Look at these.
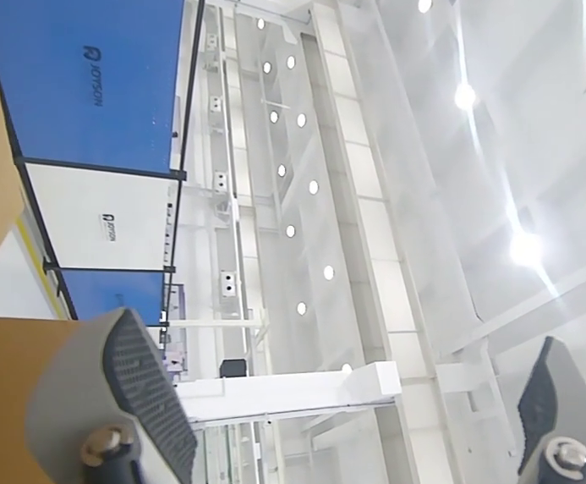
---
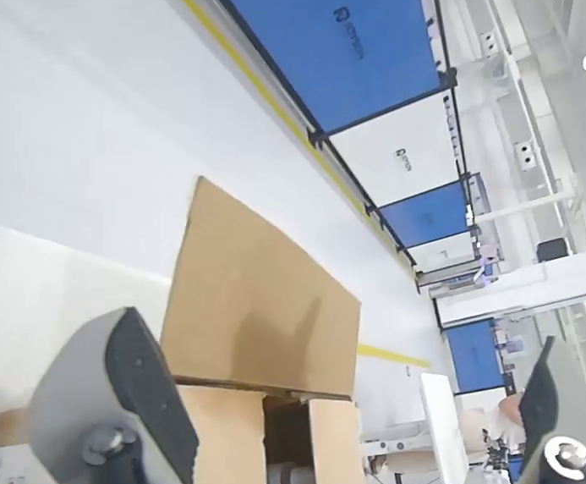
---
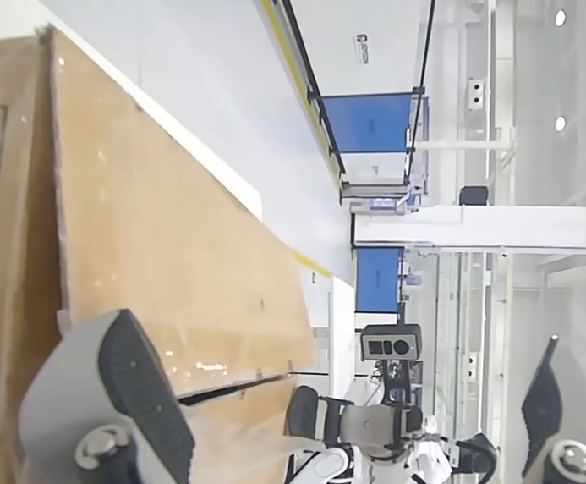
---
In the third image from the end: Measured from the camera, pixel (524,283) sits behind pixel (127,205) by 169 centimetres.
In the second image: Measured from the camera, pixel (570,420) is 8 centimetres away.
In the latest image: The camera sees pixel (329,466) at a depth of 187 centimetres.
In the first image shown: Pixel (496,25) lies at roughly 561 centimetres from the camera.
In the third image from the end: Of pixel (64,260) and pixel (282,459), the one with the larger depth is pixel (282,459).
